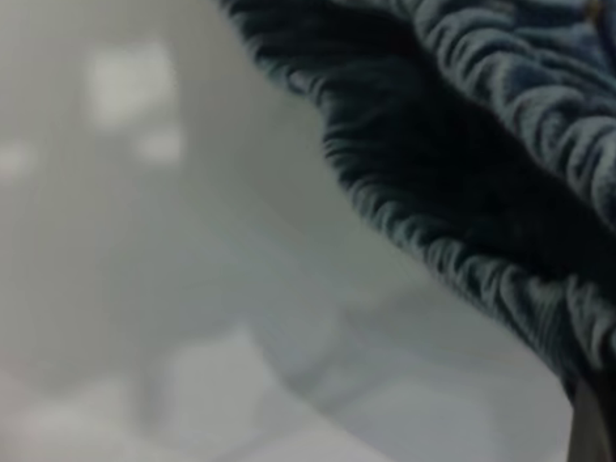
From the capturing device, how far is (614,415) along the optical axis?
10.5 centimetres

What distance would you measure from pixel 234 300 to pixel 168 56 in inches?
3.22

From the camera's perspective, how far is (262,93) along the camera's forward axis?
10.25 inches

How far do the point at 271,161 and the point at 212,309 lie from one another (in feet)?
0.176

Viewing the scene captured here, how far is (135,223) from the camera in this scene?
0.258 meters

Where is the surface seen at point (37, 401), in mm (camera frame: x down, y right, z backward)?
(54, -85, -258)

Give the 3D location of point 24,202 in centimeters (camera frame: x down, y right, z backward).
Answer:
(-0.8, -8.4, -24.7)

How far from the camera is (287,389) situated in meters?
0.284

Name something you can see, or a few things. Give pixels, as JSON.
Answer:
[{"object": "gathered elastic denim waistband", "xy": [608, 177]}]

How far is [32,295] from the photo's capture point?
0.828 ft

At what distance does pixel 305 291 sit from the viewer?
0.914 ft

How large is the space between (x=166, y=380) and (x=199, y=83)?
0.323 feet

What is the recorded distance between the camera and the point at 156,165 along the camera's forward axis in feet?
0.840

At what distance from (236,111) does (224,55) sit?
18mm

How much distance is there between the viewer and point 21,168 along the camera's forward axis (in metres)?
0.245
